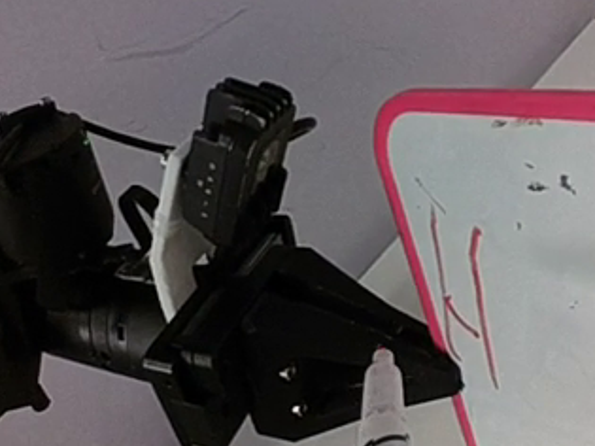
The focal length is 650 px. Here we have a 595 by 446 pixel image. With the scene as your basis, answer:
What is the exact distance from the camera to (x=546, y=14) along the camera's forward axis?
2.019 ft

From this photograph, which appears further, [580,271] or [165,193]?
[165,193]

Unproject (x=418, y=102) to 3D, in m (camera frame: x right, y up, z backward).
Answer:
(0.033, 0.033, -0.176)

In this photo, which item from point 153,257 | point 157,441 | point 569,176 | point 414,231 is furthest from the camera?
point 157,441

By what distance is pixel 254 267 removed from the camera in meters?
0.260

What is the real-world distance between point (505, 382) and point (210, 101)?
13.4 centimetres

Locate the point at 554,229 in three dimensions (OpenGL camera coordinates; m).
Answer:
(0.063, -0.002, -0.151)

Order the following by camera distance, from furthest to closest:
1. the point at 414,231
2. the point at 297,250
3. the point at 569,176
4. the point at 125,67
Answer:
1. the point at 125,67
2. the point at 297,250
3. the point at 414,231
4. the point at 569,176

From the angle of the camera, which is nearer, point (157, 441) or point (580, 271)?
point (580, 271)

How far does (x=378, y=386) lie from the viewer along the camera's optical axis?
133 mm

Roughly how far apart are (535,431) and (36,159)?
0.212 metres

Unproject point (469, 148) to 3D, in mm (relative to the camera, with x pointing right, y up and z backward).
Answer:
(45, 19, -165)

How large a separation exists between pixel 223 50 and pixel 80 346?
315 millimetres

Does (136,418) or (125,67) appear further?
(136,418)

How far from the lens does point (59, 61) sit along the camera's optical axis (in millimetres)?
488

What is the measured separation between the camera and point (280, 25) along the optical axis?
53.5 centimetres

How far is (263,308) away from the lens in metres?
0.240

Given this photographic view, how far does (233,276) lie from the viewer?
0.256m

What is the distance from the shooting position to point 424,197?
194mm

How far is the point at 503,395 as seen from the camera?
210 millimetres

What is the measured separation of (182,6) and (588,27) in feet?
1.358

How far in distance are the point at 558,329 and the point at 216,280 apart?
0.135 m
